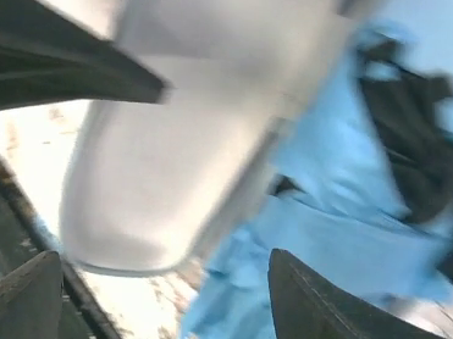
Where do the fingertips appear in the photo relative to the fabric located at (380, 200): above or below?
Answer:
below
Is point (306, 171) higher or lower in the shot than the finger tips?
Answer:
higher
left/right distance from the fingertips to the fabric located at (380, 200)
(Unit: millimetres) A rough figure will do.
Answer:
66 millimetres to the right
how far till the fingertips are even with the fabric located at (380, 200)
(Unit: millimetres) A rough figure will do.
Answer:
12 millimetres
